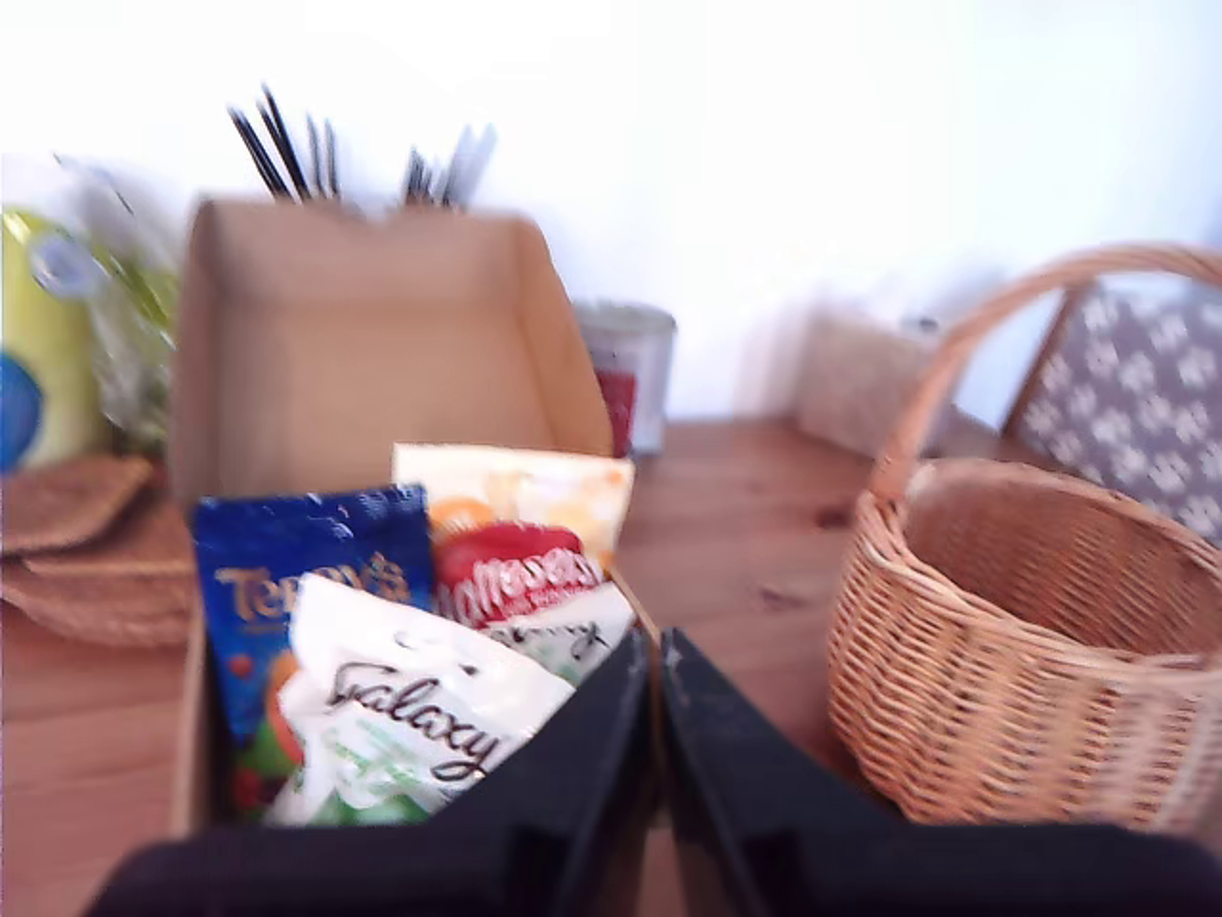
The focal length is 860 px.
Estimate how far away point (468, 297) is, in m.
0.576
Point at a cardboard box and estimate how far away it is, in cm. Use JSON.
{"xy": [340, 335], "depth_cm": 53.1}
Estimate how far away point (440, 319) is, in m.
0.559
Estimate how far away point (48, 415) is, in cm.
52.6
